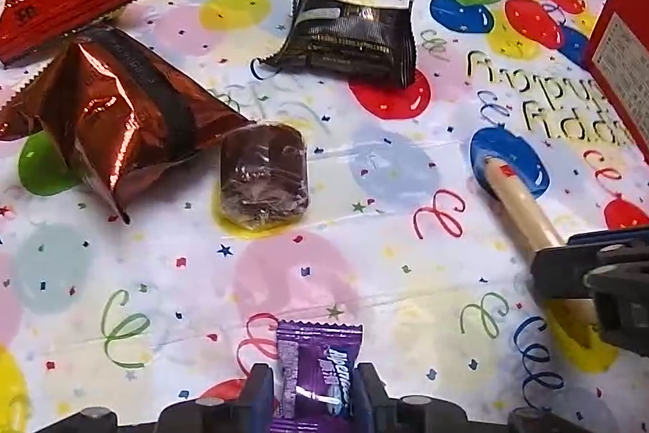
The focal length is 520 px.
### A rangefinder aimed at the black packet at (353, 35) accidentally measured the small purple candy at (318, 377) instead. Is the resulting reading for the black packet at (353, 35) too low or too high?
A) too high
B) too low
B)

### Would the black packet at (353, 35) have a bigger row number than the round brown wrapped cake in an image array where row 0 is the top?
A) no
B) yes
A)

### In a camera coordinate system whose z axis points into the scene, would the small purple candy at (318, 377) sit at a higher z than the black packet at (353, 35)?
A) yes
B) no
B)

